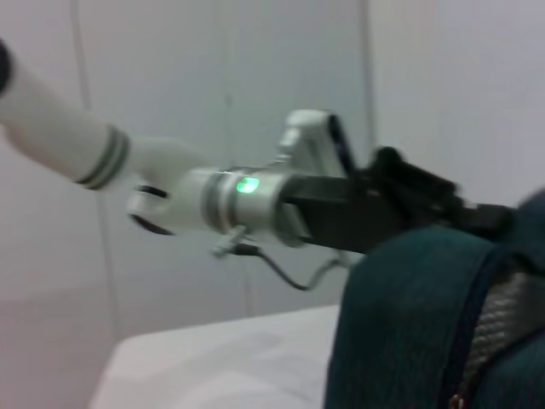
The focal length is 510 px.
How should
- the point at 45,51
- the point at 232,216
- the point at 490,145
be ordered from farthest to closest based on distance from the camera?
the point at 45,51
the point at 490,145
the point at 232,216

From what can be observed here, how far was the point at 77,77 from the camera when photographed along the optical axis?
1.053 meters

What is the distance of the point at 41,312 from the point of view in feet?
3.593

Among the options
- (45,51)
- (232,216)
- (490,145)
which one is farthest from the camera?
(45,51)

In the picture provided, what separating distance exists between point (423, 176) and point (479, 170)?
1.665 ft

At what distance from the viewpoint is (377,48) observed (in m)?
1.065

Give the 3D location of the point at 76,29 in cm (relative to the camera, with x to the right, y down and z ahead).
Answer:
(-40.5, -35.4, 104.3)

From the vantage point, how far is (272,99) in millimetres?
1099

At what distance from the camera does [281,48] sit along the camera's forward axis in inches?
42.84

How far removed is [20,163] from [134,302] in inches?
14.49

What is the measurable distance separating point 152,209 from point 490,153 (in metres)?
0.493

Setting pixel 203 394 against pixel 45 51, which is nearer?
pixel 203 394

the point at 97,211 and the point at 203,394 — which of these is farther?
the point at 97,211

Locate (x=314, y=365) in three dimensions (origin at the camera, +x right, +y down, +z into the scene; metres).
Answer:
(0.035, 0.152, 0.494)

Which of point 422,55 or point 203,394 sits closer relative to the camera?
point 203,394

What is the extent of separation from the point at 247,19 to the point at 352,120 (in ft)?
1.001

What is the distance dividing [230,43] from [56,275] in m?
0.607

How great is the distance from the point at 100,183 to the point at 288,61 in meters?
0.741

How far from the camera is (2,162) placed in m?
1.053

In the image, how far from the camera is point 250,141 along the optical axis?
1105 mm

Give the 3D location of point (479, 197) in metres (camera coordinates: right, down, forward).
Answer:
(0.297, -0.013, 0.769)

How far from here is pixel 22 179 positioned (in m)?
1.060

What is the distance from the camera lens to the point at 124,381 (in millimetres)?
504
